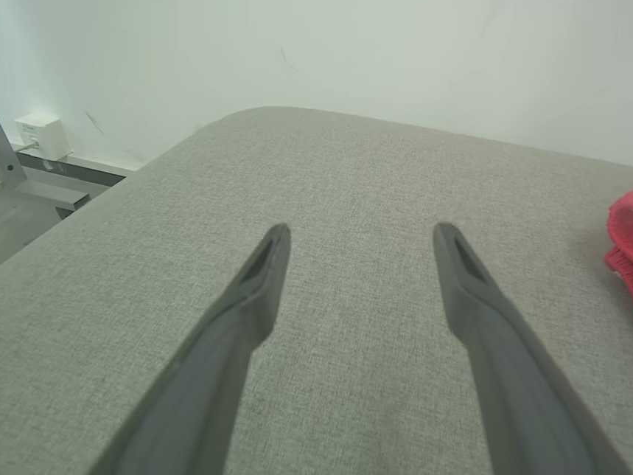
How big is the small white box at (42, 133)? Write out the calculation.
True size ≈ 11.5 cm
Edges: (35, 113), (51, 159)
Apparent size = √((51 − 35)² + (159 − 113)²) = 49 px
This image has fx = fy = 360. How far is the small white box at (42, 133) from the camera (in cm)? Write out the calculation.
Depth = focal length × true size ÷ apparent size = 360 × 11.5 ÷ 49 = 84.5 cm
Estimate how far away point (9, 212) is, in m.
0.772
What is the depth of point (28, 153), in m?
0.859
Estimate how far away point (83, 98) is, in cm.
76.0
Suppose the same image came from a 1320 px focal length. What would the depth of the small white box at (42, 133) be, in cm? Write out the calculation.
Depth = focal length × true size ÷ apparent size = 1320 × 11.5 ÷ 49 = 309.8 cm
